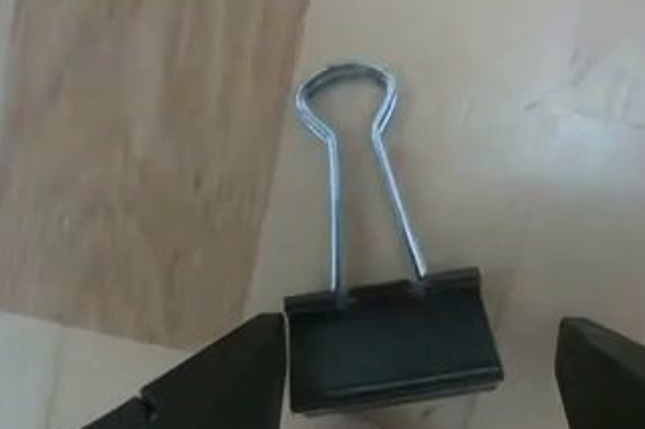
the black binder clip at (392, 341) offset left or right	0.5 cm to the left
